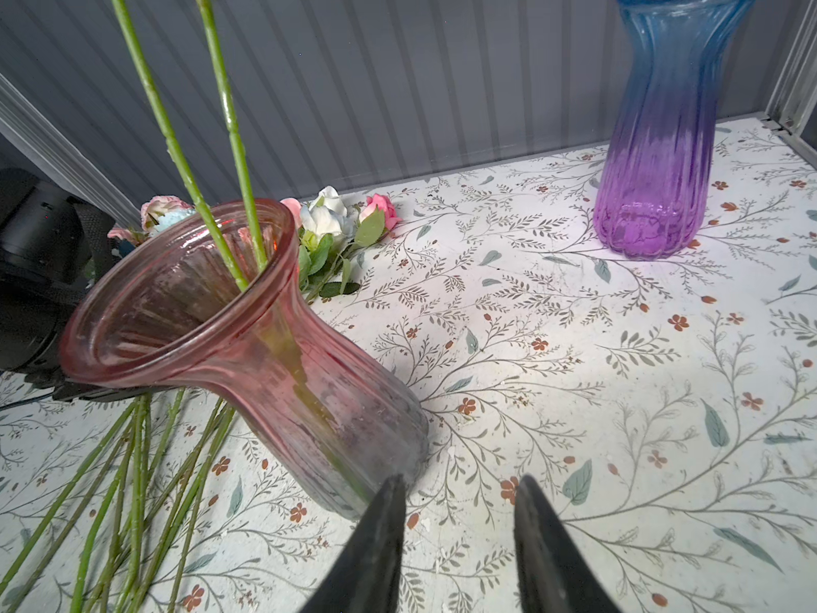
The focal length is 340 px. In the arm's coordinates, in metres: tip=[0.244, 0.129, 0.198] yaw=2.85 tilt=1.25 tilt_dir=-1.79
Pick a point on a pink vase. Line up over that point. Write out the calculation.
Pink vase: pixel (306, 372)
Going straight down, the gripper lands at: (521, 588)
Offset right in the image ≈ -0.082 m
Offset up in the image ≈ 0.065 m
Image right, in the arm's axes = (cos(yaw), sin(yaw)) = (cos(2.85), sin(2.85)) = (-0.958, 0.287)
Image up, in the arm's axes = (-sin(yaw), cos(yaw)) = (-0.287, -0.958)
Move = offset right × image right + offset up × image up = -0.082 × (-0.958, 0.287) + 0.065 × (-0.287, -0.958) = (0.060, -0.086) m
Target = tip + move = (0.244, 0.129) + (0.060, -0.086) = (0.304, 0.043) m
Distance to move = √(0.060² + (-0.086)²) = 0.105 m
Lined up to begin with (within 0.02 m)? 0.105 ≥ 0.02, so no
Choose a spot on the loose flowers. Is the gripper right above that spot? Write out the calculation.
Loose flowers: pixel (328, 217)
Going straight down, the gripper lands at: (521, 588)
Offset right in the image ≈ -0.195 m
Offset up in the image ≈ 0.355 m
Image right, in the arm's axes = (cos(yaw), sin(yaw)) = (cos(2.85), sin(2.85)) = (-0.958, 0.287)
Image up, in the arm's axes = (-sin(yaw), cos(yaw)) = (-0.287, -0.958)
Move = offset right × image right + offset up × image up = -0.195 × (-0.958, 0.287) + 0.355 × (-0.287, -0.958) = (0.085, -0.396) m
Target = tip + move = (0.244, 0.129) + (0.085, -0.396) = (0.329, -0.267) m
Distance to move = √(0.085² + (-0.396)²) = 0.405 m
Lined up (within 0.02 m)? 0.405 ≥ 0.02, so no
